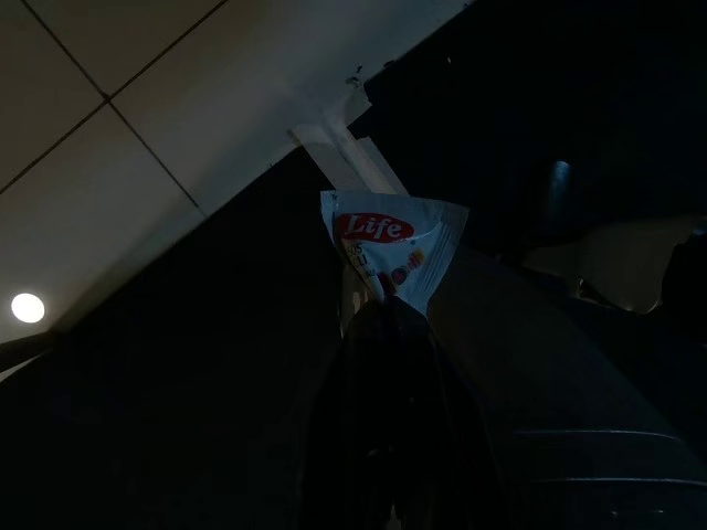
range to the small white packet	12 centimetres
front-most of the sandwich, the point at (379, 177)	Can't see any sandwich
